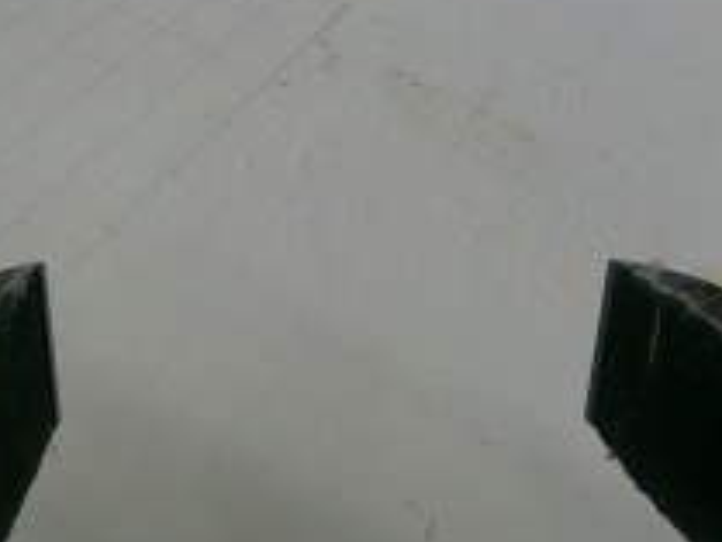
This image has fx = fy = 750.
I'd like to know the distance between the surface at column 530, row 485 and the surface at column 658, row 298. Use centimeters. It's about 7.1 centimeters.
distance camera the surface at column 530, row 485
Use centimeters. 15.2 centimeters from the camera.
Distance of the surface at column 171, row 450 from the lens (centimeters)? Looks like 14.3 centimeters.
